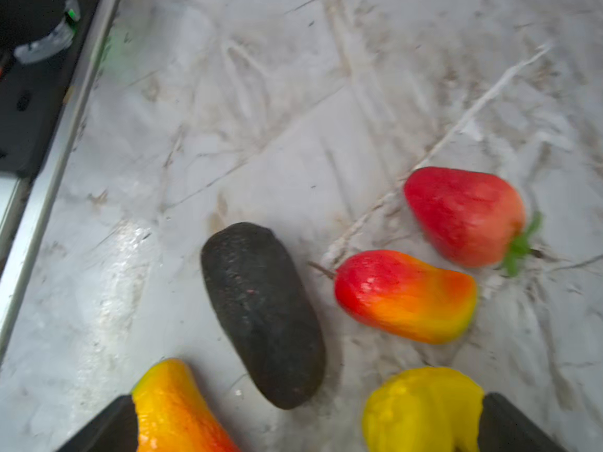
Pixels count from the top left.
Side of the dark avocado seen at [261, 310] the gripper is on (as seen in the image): right
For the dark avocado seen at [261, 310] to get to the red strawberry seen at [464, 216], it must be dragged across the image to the right.
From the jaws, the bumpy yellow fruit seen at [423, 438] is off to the right as seen in the photo.
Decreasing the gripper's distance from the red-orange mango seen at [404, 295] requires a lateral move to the right.
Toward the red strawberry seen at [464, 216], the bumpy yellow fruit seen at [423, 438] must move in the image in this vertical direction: up.
